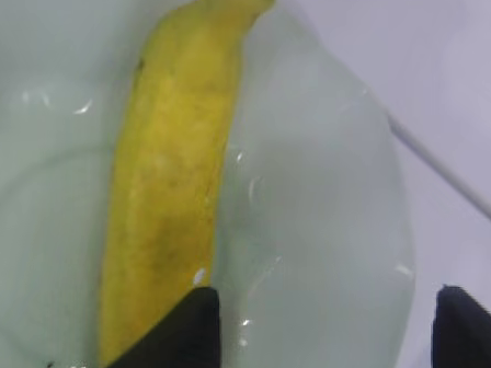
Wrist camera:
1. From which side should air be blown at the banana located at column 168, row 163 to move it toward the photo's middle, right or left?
left
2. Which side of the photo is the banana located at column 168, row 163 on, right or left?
left
